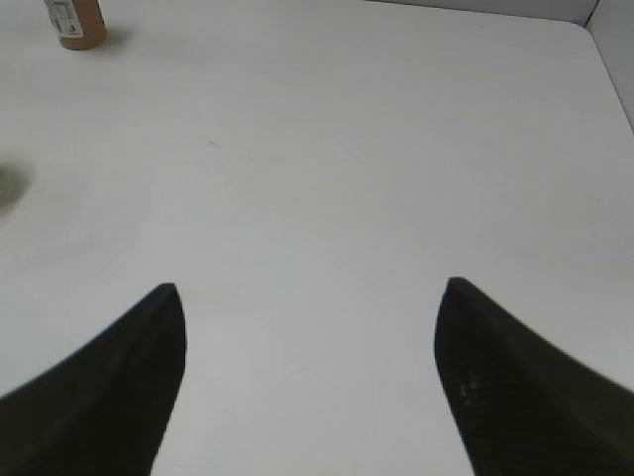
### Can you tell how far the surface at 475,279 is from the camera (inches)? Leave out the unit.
14

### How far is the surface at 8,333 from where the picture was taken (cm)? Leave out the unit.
33

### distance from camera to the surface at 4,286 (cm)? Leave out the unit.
35

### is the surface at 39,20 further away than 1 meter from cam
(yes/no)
no

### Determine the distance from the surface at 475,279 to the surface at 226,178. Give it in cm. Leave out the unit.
22

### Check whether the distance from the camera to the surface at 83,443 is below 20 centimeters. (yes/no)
yes

